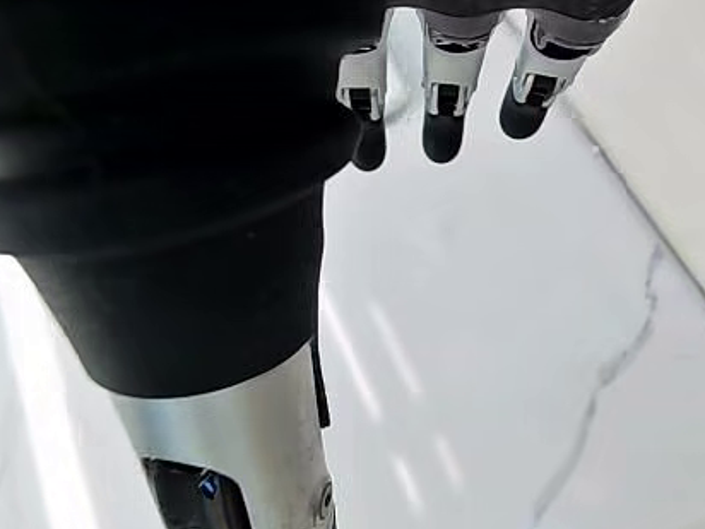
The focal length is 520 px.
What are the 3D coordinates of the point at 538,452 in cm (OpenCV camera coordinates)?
(19.1, 19.3, 51.2)

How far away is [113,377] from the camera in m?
0.065

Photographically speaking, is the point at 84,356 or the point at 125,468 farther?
the point at 125,468

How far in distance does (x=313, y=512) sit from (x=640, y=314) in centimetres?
51.7

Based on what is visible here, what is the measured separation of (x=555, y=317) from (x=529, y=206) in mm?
130

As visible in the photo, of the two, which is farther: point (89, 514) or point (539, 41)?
point (89, 514)

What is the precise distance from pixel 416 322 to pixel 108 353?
553 mm

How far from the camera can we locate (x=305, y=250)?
0.208ft

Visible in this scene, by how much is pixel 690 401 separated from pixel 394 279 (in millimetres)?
334

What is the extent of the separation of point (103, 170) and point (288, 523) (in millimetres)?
55

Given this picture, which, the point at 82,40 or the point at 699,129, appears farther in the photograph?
the point at 699,129

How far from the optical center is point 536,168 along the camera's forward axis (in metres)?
0.582

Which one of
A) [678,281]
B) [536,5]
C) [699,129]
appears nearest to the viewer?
[536,5]

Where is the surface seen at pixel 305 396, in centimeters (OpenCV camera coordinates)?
(-0.6, 1.8, 7.2)

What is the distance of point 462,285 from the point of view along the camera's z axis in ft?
1.932

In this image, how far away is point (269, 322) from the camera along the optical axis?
62 mm

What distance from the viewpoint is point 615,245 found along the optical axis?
0.526 meters

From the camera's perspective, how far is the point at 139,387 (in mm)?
64

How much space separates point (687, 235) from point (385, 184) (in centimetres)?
35.2

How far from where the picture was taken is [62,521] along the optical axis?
57.1 cm

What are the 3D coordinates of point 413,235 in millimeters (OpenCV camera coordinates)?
(76, -35, 631)

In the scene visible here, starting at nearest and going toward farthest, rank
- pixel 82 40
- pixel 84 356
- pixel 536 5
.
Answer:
pixel 82 40, pixel 84 356, pixel 536 5

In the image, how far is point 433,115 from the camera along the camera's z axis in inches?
6.68
